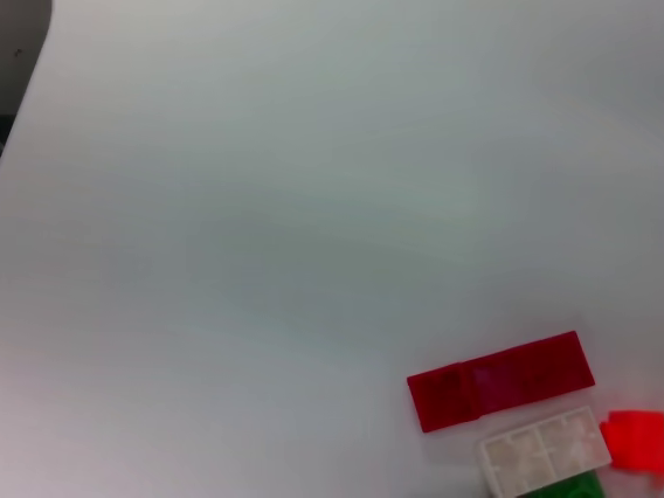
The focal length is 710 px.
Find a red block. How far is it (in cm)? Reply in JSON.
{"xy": [502, 378], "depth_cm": 19.9}
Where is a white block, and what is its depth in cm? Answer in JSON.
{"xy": [545, 456], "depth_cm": 19.2}
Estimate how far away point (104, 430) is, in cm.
20.2
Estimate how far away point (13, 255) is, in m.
0.217
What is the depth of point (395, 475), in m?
0.198
